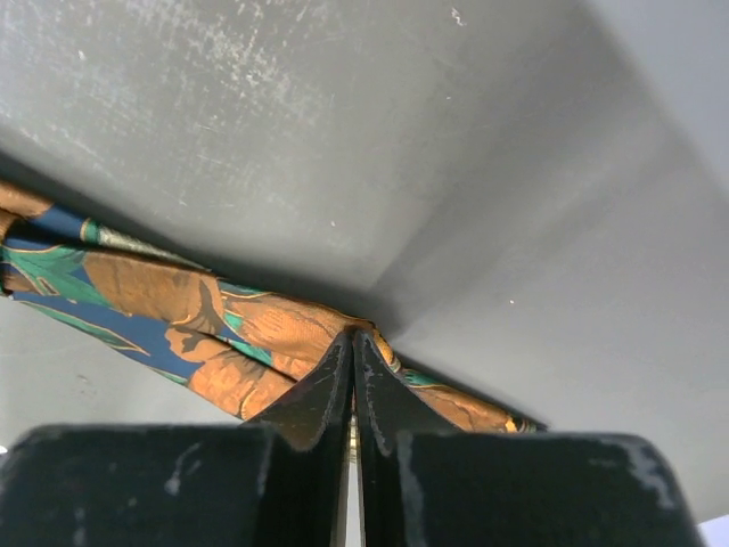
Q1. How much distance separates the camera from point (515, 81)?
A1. Somewhere near 11.1 cm.

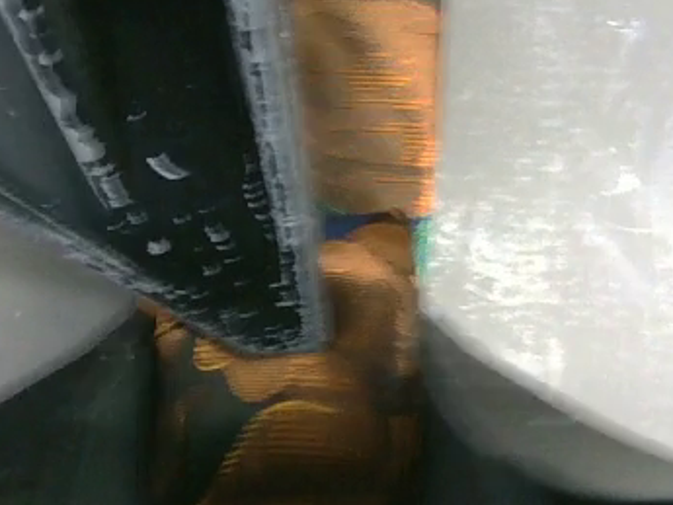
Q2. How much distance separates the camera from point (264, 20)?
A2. Somewhere near 7.2 cm.

